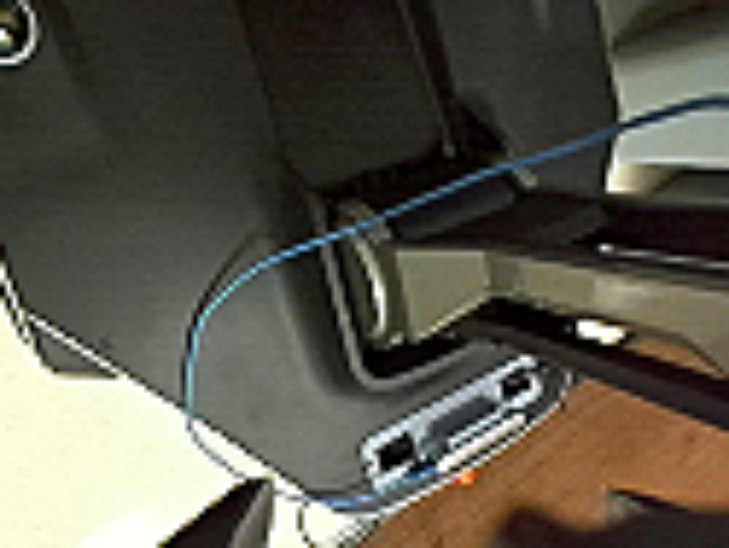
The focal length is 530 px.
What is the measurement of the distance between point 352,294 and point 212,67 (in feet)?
0.704

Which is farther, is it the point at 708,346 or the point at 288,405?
the point at 288,405

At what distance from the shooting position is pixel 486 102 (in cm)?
53.6

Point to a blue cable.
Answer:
[300, 247]

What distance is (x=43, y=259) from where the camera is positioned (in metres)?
0.380

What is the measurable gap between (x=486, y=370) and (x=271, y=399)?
0.235 m

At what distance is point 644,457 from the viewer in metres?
1.312

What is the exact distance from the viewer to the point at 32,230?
1.234ft

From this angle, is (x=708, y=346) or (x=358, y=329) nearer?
(x=708, y=346)

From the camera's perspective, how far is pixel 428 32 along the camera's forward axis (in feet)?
1.696

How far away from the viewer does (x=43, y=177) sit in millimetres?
377

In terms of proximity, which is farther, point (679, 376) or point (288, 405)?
point (288, 405)

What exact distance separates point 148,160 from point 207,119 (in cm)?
5.6

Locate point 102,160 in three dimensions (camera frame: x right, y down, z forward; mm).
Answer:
(-197, -86, 392)

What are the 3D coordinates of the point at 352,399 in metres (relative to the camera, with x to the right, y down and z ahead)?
(-0.011, 0.115, 0.483)

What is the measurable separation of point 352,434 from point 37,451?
463 mm

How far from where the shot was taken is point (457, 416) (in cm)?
53.5

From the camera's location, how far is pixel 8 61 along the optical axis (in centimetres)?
35.8
